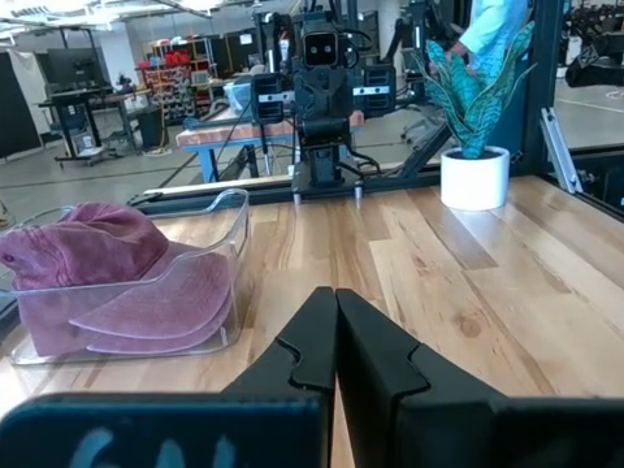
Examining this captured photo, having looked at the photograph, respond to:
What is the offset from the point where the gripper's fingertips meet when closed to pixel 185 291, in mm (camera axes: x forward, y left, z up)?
(276, 125, -33)

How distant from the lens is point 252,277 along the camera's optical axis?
536 millimetres

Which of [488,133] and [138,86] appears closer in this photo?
[488,133]

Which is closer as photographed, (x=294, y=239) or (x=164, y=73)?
(x=294, y=239)

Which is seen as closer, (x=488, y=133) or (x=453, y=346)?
(x=453, y=346)

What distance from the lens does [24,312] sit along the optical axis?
0.379m

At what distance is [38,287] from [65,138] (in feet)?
15.555

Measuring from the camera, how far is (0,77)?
3923mm

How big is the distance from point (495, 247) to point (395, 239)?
0.129 m

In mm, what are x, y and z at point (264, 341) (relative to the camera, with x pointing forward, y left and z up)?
(409, 47, -105)

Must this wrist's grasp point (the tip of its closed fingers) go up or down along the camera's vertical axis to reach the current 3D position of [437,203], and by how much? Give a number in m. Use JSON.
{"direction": "up", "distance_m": 0.071}

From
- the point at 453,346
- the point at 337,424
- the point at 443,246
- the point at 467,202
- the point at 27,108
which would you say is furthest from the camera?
the point at 27,108

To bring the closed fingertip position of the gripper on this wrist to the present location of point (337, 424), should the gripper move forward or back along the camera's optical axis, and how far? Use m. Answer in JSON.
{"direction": "forward", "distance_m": 0.175}

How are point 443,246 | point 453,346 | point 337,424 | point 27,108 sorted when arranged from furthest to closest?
1. point 27,108
2. point 443,246
3. point 453,346
4. point 337,424

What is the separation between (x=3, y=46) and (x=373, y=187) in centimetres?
464.9

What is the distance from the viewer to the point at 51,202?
3.498m

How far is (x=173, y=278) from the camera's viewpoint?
0.383 meters

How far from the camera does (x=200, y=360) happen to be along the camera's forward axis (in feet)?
1.273

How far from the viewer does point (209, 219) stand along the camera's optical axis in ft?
2.491

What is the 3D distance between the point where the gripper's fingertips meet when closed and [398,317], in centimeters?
32.5

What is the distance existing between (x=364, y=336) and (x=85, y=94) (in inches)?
195.93

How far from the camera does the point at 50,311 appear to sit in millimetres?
378

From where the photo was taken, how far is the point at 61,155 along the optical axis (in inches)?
179.53

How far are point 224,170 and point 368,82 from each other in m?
1.775

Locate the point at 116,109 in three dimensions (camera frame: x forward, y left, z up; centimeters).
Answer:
(448.0, 210.8, 133.5)

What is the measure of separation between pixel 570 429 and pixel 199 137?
2.064 meters

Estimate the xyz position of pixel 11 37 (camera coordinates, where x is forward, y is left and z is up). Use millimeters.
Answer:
(3918, 2861, 1871)
